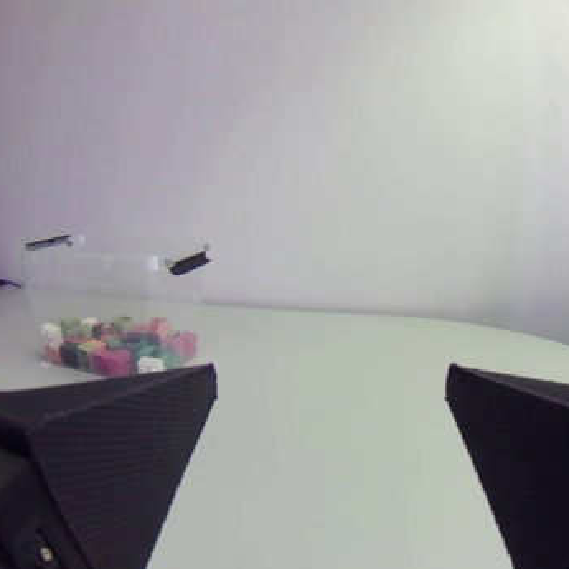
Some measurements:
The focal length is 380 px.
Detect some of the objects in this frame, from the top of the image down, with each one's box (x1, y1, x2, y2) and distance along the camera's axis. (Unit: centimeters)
1. clear plastic box: [21, 236, 209, 376]; 40.3 cm
2. colorful cube: [59, 317, 82, 340]; 42.1 cm
3. colorful cube: [41, 323, 63, 350]; 43.3 cm
4. colorful cube: [59, 341, 79, 368]; 43.7 cm
5. colorful cube: [106, 348, 134, 376]; 43.1 cm

